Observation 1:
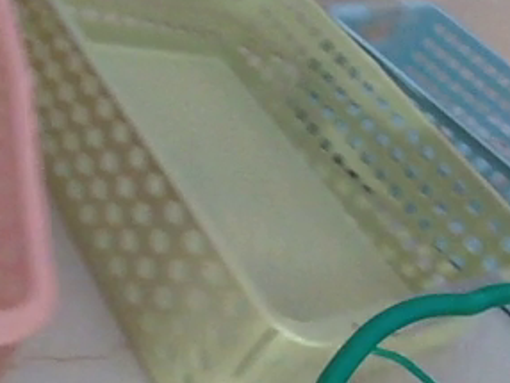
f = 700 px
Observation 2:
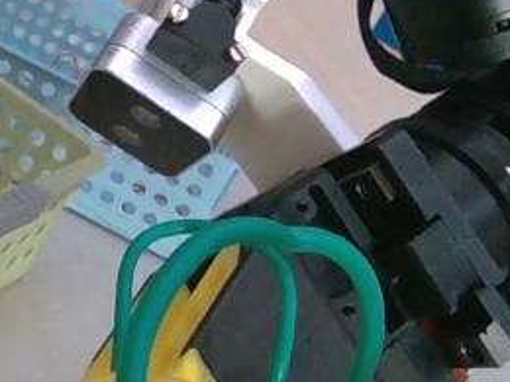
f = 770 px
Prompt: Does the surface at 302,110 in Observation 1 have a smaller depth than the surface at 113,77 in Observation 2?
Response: no

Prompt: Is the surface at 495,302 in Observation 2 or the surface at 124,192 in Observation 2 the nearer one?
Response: the surface at 495,302 in Observation 2

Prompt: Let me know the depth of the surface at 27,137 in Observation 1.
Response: 9.0 inches

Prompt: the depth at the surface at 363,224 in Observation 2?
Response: 7.7 inches

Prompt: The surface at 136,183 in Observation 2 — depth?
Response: 18.1 inches

